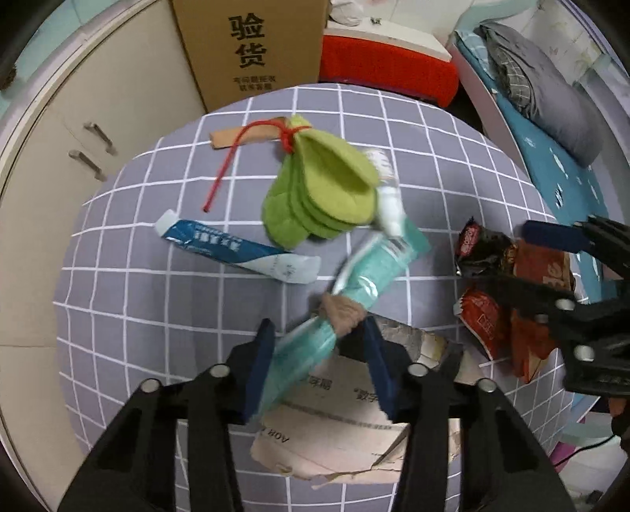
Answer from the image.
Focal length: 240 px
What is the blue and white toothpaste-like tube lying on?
A checked tablecloth
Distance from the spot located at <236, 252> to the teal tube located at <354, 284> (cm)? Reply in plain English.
That's roughly 7 cm.
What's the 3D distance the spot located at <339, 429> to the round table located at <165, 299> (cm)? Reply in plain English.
13 cm or so.
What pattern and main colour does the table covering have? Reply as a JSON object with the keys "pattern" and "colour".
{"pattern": "grid", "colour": "grey"}
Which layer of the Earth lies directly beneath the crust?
The mantle
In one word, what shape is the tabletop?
Round
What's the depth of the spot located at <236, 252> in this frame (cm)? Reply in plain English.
Depth: 13 cm.
